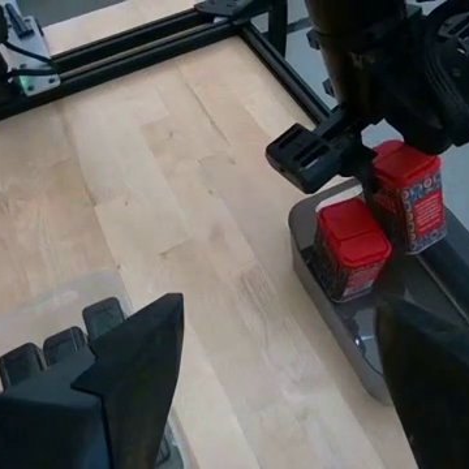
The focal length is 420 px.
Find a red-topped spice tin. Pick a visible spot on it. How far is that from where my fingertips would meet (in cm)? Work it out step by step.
Where the fingertips would meet: pixel (282, 307), depth ≈ 10.9 cm
Red-topped spice tin: pixel (407, 168), depth ≈ 32.1 cm
Ahead = object depth - fingertip depth = 32.1 - 10.9 = 21.2 cm
Right of the fingertips ≈ 11.6 cm
Down from the fingertips ≈ -7.0 cm
Straight-line distance = sqrt(ahead^2 + right^2 + down^2) = sqrt(21.2^2 + 11.6^2 + (-7.0)^2) = 25.2 cm
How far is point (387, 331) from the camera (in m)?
0.096
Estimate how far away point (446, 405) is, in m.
0.074
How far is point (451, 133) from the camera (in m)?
0.252
